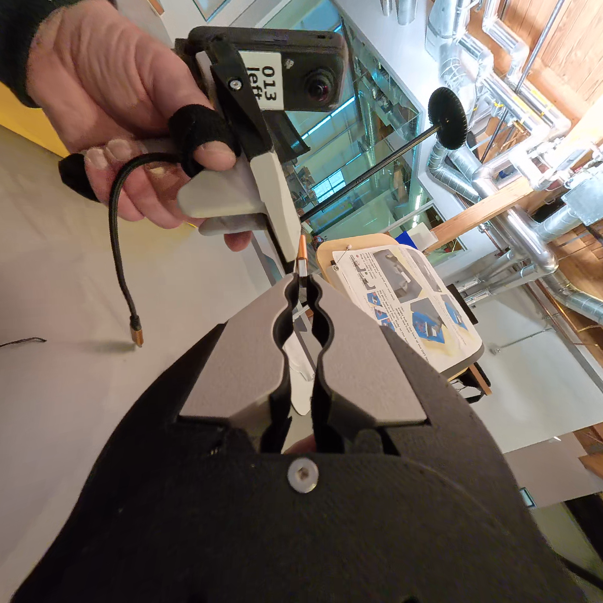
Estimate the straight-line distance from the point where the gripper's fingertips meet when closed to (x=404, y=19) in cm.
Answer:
457.9

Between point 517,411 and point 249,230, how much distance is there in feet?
17.027

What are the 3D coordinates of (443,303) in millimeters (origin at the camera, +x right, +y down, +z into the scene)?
(313, 5, 558)

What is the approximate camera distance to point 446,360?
1.572 feet

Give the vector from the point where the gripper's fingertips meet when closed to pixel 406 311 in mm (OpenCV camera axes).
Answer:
(209, 34, 349)

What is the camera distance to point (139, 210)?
0.170 m

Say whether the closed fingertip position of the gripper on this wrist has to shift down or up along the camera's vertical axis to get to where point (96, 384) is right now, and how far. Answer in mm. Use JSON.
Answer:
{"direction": "down", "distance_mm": 79}

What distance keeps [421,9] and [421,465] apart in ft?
15.891

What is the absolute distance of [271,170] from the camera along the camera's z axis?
0.433 feet

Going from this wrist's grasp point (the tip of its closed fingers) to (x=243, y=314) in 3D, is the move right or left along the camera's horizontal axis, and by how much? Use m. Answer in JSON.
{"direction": "left", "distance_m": 0.023}

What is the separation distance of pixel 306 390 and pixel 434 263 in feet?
13.798

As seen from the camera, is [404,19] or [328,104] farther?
[404,19]

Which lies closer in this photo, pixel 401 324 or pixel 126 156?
pixel 126 156

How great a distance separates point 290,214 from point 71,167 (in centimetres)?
13.8

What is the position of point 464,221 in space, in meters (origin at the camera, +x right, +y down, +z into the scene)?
(1.686, -0.833, 2.625)

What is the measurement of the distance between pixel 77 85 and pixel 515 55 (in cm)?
367.7

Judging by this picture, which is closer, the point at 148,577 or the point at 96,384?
the point at 148,577

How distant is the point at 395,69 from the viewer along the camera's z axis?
3087 mm

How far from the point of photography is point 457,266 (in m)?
3.809

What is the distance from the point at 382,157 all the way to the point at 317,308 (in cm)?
474.9

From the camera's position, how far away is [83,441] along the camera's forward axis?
0.562ft

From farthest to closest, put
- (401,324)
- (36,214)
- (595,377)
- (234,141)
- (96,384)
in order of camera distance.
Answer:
(595,377)
(401,324)
(36,214)
(96,384)
(234,141)

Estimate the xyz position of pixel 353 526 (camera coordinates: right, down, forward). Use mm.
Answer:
(9, 38, 43)

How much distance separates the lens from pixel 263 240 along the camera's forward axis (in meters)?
0.822

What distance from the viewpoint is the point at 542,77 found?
8.451ft

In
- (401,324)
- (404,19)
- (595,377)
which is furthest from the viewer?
(595,377)

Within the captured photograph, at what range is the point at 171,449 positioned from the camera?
0.187 ft
